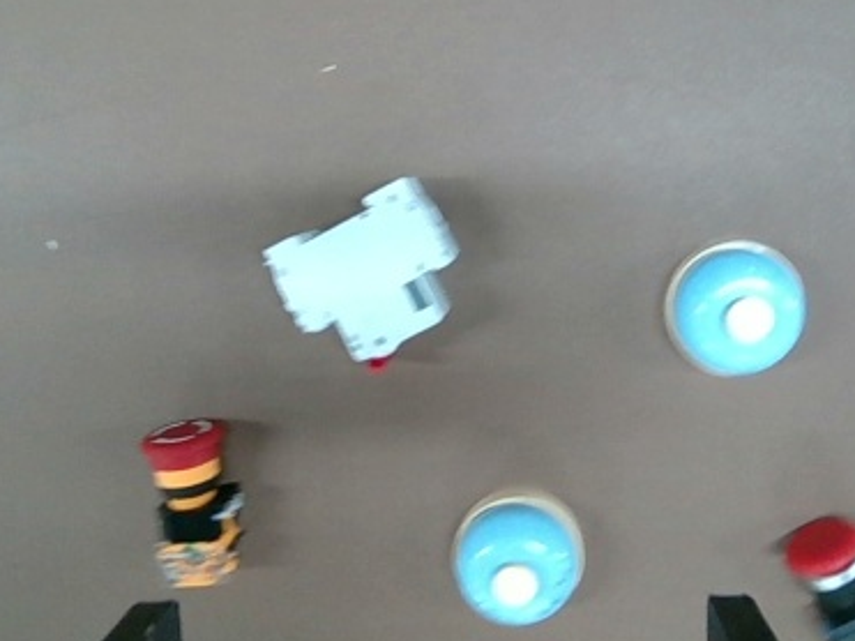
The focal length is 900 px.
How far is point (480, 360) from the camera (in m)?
0.44
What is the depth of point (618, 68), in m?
0.42
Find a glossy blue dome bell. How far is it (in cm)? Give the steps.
Pixel: (736, 298)
Edges: (666, 322), (802, 295)
Size in pixels = sqrt((802 - 666)^2 + (322 - 295)^2) = 139 px
Actual size ≈ 6.2 cm
Distance = focal length * actual size / size in pixels = 900 * 6.2 / 139 = 40.1 cm
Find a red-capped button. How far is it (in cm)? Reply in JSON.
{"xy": [823, 545], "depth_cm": 42.3}
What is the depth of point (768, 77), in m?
0.42
